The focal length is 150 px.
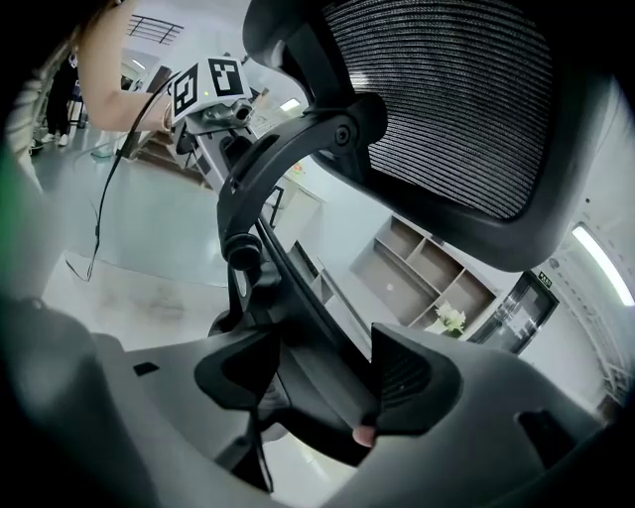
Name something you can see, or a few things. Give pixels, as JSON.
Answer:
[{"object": "matching strut", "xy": [288, 282]}]

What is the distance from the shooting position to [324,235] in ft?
5.394

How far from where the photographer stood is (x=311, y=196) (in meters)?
1.497

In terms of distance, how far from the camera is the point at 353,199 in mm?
1445

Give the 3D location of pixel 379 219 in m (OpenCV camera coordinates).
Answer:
(0.473, -0.263, 1.145)

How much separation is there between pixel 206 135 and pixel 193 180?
2.549m

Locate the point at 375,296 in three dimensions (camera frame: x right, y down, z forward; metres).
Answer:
(0.425, 0.337, 1.098)

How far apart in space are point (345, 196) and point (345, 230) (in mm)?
382

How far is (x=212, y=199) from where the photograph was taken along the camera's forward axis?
1733 millimetres

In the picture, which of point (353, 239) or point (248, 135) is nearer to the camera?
point (248, 135)

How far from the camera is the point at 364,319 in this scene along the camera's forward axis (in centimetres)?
72.4

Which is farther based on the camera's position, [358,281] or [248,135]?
[358,281]

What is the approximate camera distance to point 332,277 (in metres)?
0.927

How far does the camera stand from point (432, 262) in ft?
2.820

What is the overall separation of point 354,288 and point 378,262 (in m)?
0.340

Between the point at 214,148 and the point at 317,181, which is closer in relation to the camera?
the point at 214,148

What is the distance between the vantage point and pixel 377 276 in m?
1.163

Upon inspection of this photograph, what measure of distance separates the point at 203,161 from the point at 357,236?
4.032ft
